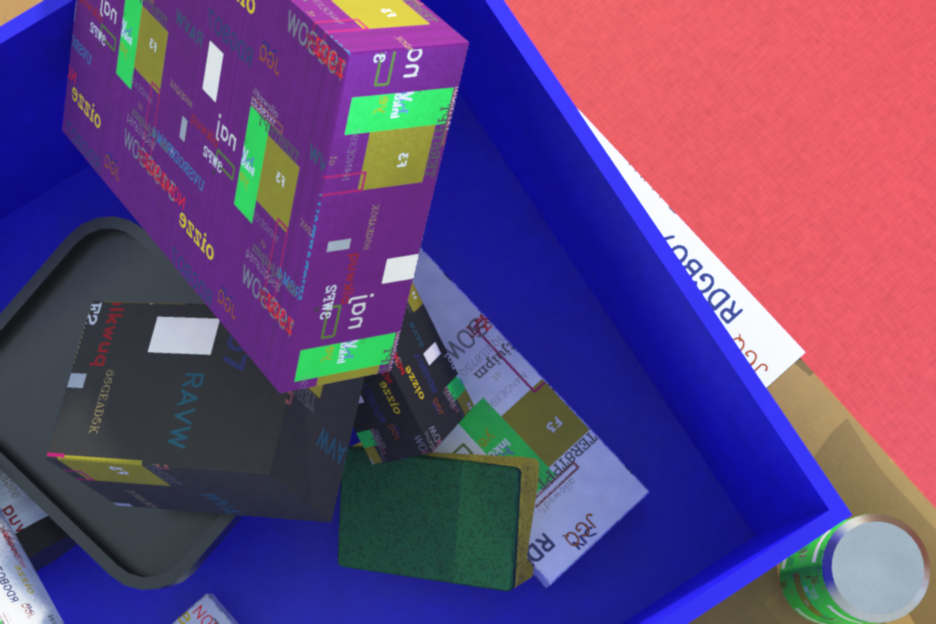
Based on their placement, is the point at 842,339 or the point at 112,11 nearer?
the point at 112,11

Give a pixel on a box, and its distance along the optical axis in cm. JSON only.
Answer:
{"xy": [197, 419], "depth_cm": 84.7}

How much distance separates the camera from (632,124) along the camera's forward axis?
1.896 m

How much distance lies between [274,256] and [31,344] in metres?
0.290

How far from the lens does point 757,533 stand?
1.015 metres

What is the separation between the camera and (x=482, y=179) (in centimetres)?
106.4

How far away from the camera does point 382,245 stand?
738 mm

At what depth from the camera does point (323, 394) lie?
2.840 ft

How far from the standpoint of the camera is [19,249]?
1.057 metres

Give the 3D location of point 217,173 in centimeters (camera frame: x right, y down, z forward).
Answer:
(-10.5, -5.8, 77.0)

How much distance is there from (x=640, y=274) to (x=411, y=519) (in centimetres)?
18.2

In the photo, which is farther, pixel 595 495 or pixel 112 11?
pixel 595 495

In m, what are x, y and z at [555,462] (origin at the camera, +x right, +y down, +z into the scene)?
(0.046, 0.080, 0.970)

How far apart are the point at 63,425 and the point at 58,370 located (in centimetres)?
11.1

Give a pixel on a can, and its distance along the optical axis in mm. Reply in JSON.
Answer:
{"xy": [858, 573], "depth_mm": 895}

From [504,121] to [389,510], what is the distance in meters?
0.218

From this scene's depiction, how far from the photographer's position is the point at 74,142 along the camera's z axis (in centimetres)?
88.6

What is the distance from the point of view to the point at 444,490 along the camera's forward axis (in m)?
0.953

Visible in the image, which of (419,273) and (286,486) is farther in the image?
(419,273)
